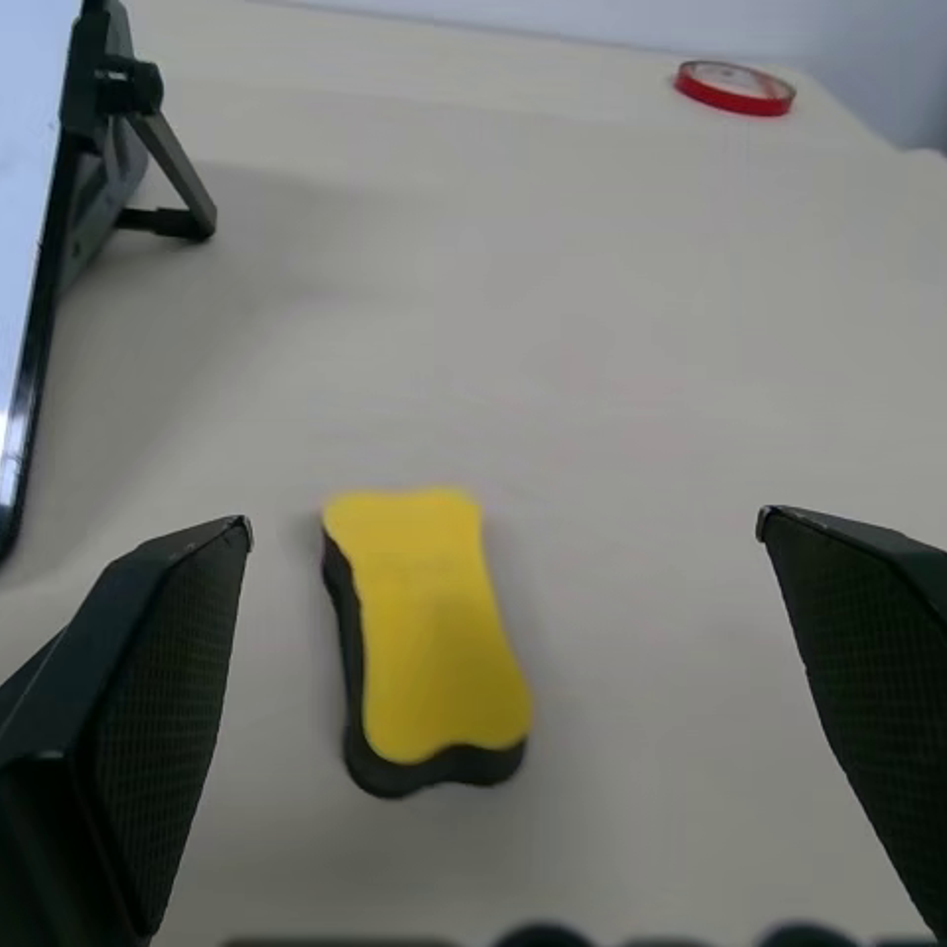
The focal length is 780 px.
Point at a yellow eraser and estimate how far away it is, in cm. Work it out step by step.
Position in the image: (437, 685)
Opposite edges: (342, 648), (503, 629)
Apparent size = sqrt((503 - 342)**2 + (648 - 629)**2) = 162 px
True size ~ 3.4 cm
Depth = focal length * true size / apparent size = 780 * 3.4 / 162 = 16.4 cm
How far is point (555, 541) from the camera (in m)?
0.195
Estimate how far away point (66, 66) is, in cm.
19.3
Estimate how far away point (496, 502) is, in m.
0.203
